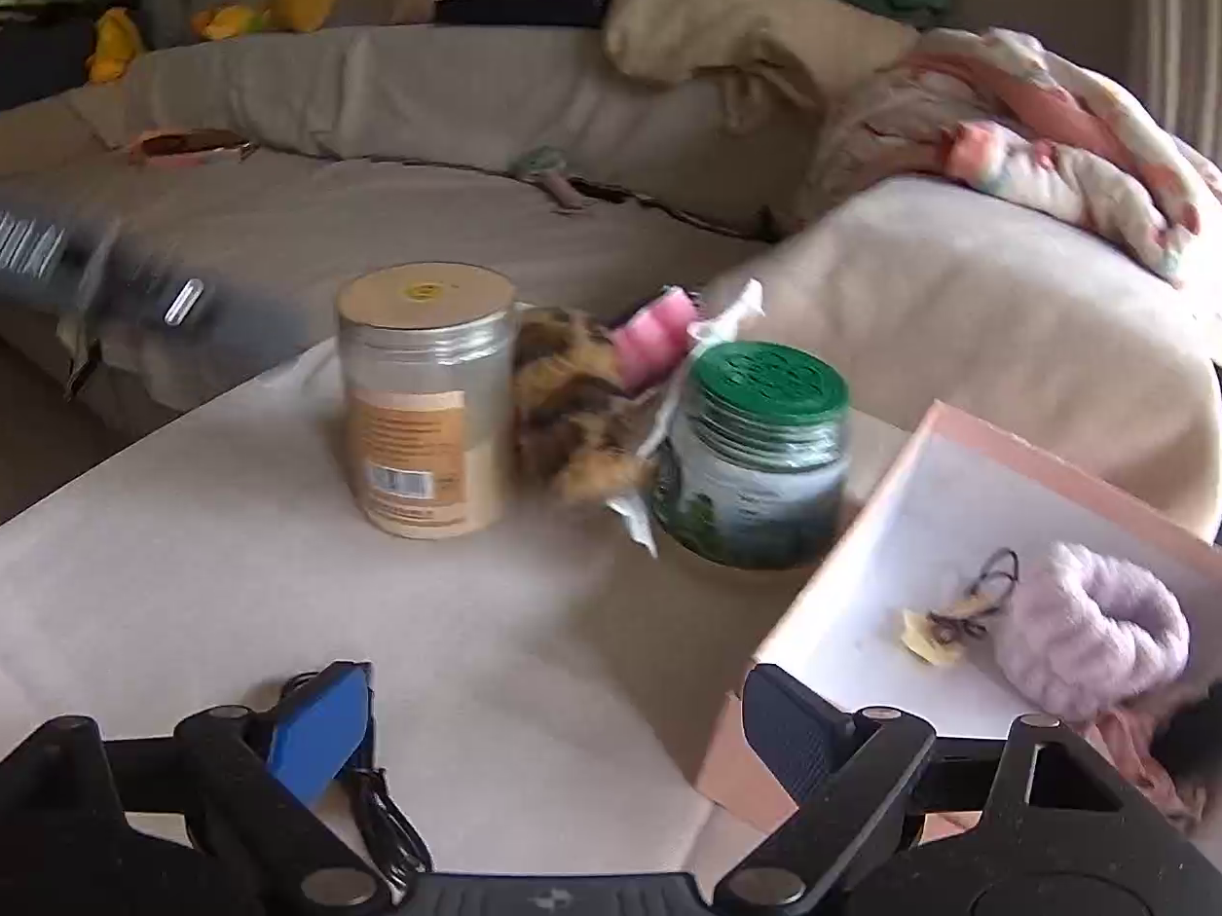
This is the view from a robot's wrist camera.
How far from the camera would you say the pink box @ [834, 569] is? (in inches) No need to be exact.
Close to 8 in.

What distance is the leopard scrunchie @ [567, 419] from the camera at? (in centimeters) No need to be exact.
I'd say 26 cm.

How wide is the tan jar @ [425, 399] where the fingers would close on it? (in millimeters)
65 mm

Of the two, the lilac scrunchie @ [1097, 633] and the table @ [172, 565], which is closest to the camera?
Going with the lilac scrunchie.

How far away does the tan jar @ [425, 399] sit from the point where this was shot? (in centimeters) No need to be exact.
About 27 cm from the camera.

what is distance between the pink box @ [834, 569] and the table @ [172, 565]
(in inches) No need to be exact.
roughly 10 in

